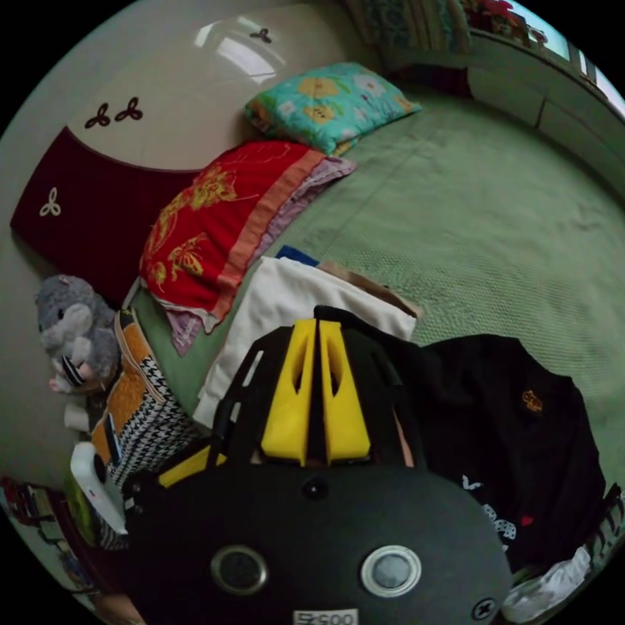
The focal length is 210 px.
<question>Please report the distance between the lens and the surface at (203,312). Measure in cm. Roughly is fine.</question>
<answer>50 centimeters.</answer>
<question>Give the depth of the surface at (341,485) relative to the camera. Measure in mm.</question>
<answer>42 millimeters.</answer>
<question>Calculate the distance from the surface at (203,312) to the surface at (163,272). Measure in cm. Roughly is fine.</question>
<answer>16 centimeters.</answer>
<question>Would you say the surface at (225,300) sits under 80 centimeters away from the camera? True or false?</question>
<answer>True.</answer>
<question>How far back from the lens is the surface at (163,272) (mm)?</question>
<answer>472 millimeters.</answer>
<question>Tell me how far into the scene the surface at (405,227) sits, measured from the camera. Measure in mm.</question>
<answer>422 millimeters.</answer>
